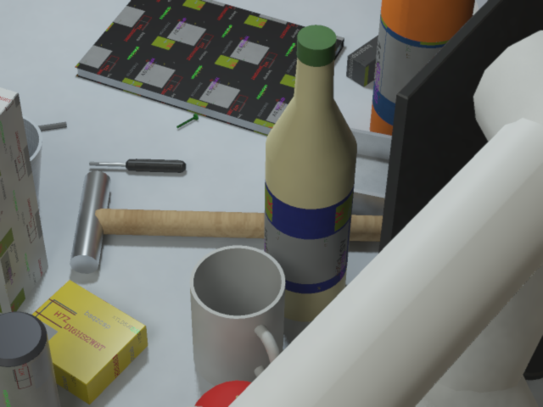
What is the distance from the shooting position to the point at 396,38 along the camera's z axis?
4.001 feet

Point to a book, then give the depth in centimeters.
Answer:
(200, 59), 140.4 centimeters

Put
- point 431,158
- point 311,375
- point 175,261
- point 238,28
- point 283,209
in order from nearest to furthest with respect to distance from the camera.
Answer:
point 311,375, point 431,158, point 283,209, point 175,261, point 238,28

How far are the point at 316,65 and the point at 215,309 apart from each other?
0.274m

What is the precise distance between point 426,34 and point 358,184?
0.175 m

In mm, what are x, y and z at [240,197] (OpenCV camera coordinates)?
(-31, -5, 1279)

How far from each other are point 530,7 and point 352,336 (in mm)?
358

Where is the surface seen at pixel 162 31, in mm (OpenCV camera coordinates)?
(-122, -192, 1436)

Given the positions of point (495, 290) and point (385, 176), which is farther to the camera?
point (385, 176)

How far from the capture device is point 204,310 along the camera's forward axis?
41.54 inches

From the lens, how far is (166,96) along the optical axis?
53.77 inches

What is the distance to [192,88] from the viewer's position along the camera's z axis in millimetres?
1371

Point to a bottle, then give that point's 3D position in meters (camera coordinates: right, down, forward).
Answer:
[310,182], at (0.032, -0.017, 1.042)

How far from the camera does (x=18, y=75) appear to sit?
1.402 metres

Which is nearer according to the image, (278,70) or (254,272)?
(254,272)

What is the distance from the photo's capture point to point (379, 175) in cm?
129.9

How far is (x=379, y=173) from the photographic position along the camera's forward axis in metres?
1.302

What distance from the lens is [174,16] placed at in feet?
4.773

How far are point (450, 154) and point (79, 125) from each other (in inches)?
22.33
